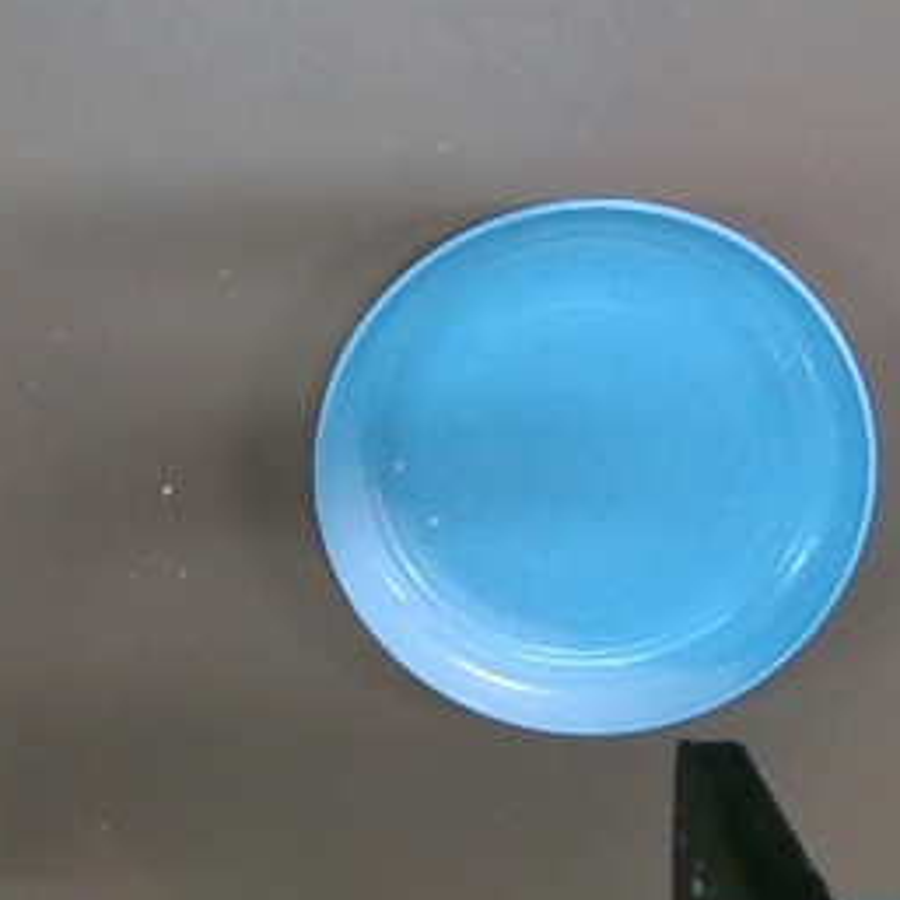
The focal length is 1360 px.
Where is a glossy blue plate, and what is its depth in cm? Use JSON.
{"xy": [600, 432], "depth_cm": 49.5}
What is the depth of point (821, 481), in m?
0.49
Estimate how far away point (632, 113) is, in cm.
48.3
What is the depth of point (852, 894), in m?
0.53
